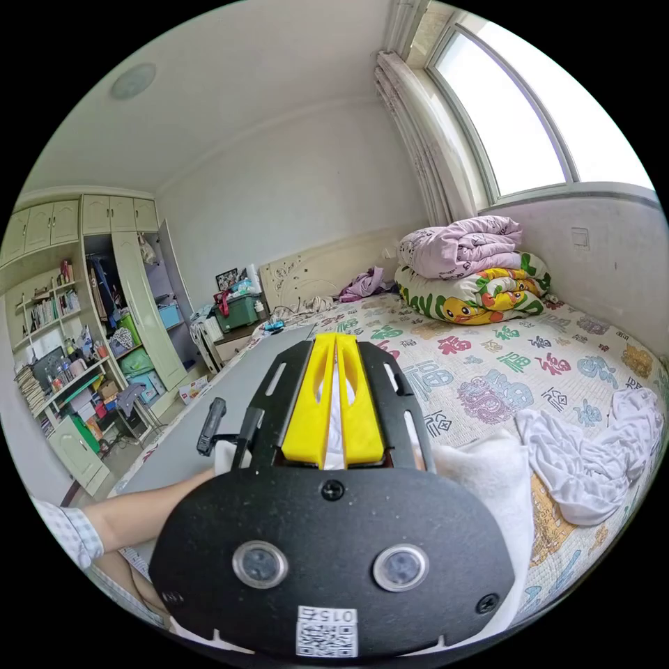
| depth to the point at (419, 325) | 1.093 meters |
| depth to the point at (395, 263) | 2.315 meters |
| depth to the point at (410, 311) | 1.372 meters |
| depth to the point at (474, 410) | 0.437 meters |
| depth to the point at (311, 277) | 2.551 meters |
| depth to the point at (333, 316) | 1.874 meters |
